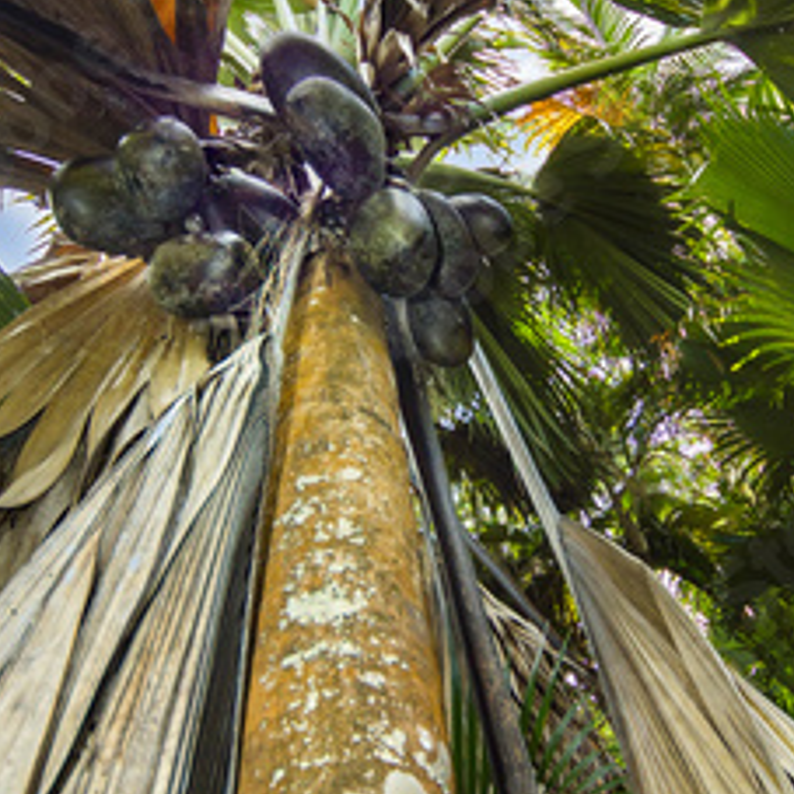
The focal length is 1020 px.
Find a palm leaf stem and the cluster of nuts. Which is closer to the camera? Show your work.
Palm leaf stem: pixel (564, 85), depth ≈ 376.4 cm
Cluster of nuts: pixel (250, 208), depth ≈ 292.0 cm
Depths: 292.0 < 376.4
Closer to the camera: cluster of nuts
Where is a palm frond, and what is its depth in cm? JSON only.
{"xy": [610, 232], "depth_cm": 457.1}
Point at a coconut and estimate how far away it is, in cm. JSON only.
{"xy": [337, 138], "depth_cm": 260.8}
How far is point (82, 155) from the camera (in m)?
2.919
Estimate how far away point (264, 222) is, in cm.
294.5
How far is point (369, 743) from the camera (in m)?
1.503
